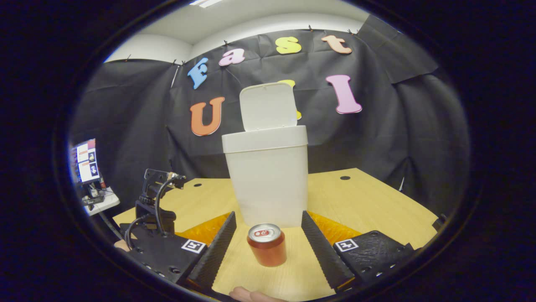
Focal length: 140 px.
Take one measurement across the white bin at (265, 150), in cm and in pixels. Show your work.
True span: about 17.4 cm
Edge pixels: (226, 160), (306, 152)
Span in pixels = sqrt((306 - 226)^2 + (160 - 152)^2) = 80 px
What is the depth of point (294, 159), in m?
0.270
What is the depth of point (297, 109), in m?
0.723
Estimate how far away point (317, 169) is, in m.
0.758
